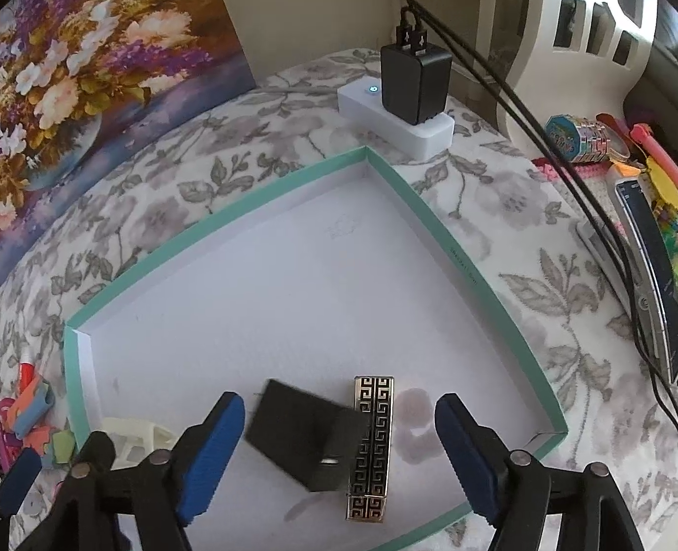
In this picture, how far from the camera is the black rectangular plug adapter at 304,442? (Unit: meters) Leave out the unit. 0.125
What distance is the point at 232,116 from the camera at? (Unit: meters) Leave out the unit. 0.313
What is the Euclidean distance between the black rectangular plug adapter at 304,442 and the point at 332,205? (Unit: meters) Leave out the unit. 0.163
